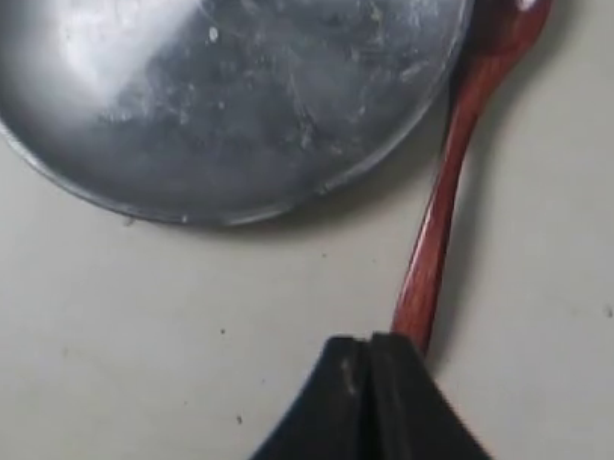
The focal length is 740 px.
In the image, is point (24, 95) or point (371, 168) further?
point (24, 95)

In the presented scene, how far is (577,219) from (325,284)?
98 mm

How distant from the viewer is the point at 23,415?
28.8 cm

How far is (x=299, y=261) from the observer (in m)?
0.283

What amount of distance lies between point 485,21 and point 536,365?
13.0cm

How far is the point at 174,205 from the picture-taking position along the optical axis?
0.280 meters

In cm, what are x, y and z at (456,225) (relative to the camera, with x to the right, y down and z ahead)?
(5.6, -0.2, 27.8)

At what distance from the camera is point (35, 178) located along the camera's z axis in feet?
0.981

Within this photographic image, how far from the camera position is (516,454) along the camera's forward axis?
0.265m

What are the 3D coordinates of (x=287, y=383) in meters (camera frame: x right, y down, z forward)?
(-0.007, 0.056, 0.278)

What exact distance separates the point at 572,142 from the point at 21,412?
228mm

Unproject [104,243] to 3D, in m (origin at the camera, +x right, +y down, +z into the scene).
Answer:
(-0.076, 0.005, 0.292)

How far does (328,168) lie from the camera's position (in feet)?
0.913

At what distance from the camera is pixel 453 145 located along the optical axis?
0.272m

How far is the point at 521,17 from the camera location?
27.3cm

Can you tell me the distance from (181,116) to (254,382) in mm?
104

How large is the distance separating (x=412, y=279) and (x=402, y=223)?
0.024 meters

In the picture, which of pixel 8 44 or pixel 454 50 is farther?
pixel 8 44

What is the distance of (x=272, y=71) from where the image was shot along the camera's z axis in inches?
11.42

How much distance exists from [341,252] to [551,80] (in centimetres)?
10.5
